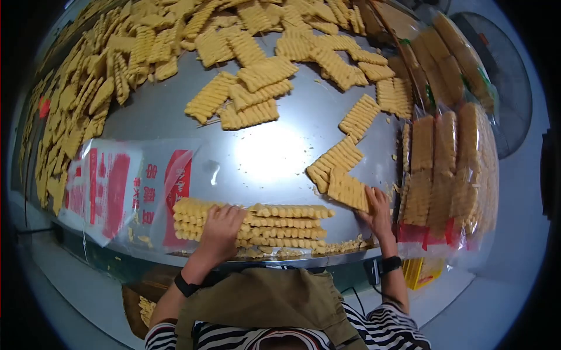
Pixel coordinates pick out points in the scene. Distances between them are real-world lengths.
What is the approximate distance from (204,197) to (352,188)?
1.219ft

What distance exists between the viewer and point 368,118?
1.589 ft

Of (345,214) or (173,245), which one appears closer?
(173,245)

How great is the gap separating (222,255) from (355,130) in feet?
1.50

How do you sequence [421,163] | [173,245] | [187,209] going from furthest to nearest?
[421,163] > [173,245] > [187,209]

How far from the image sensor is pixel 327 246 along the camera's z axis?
437 mm

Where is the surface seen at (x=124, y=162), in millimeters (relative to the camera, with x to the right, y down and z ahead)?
(-461, -38, 376)

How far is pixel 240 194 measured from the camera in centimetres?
42.1

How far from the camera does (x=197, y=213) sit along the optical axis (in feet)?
1.06

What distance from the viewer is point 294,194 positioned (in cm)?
44.5

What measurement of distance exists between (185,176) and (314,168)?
32.3 cm

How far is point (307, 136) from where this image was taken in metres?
0.46

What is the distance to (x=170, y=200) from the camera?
1.267 ft

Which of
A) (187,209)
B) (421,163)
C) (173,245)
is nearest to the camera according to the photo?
(187,209)

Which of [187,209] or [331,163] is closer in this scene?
[187,209]

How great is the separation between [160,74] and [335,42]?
0.60 meters

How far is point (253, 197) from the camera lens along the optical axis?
0.43m

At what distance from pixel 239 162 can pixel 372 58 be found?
57.7 cm

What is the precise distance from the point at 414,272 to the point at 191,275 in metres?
1.61

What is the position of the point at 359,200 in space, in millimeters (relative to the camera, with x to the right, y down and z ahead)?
(202, 67, 431)

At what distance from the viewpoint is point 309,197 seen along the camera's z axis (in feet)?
1.48

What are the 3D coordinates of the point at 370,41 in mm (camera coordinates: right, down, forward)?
(376, -565, 527)
